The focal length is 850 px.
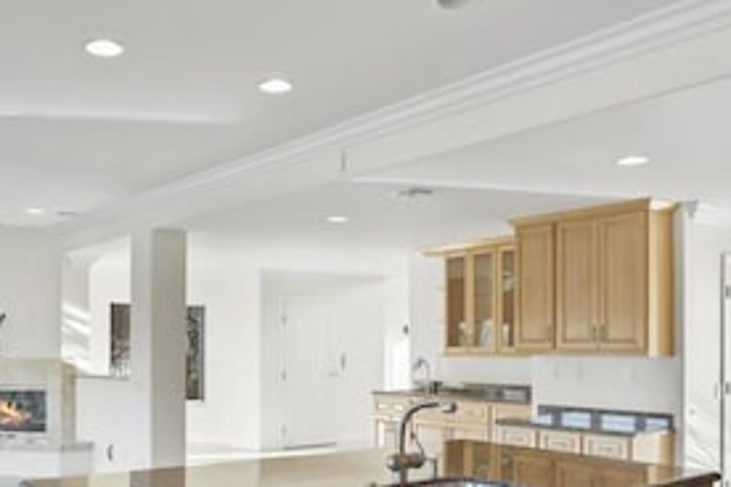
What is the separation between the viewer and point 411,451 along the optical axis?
3355 mm

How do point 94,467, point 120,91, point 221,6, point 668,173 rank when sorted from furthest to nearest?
1. point 94,467
2. point 668,173
3. point 120,91
4. point 221,6

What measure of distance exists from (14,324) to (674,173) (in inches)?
259

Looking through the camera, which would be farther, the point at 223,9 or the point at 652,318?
the point at 652,318

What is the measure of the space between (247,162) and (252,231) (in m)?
1.81

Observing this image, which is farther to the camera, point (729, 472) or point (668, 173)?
point (729, 472)

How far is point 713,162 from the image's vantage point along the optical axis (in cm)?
483

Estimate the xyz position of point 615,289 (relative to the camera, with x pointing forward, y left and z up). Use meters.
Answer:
(6.23, -1.76, -0.35)

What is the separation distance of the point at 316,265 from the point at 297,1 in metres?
7.07

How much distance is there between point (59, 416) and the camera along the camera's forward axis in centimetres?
857

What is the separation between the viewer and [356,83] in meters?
3.91

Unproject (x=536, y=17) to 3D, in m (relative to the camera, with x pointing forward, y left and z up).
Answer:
(3.18, -0.59, 0.79)

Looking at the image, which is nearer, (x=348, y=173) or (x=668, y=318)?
(x=348, y=173)

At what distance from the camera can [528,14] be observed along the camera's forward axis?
124 inches

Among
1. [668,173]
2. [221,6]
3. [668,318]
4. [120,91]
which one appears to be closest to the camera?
[221,6]

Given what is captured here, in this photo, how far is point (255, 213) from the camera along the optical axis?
6.15 metres

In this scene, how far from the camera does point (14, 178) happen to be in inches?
232

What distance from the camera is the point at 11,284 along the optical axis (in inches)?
340

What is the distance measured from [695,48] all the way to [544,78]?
63 centimetres

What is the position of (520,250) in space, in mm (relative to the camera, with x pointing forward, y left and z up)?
(6941, -1211, -73)

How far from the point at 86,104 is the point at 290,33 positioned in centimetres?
141

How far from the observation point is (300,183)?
508cm

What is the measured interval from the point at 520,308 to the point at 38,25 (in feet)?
15.2
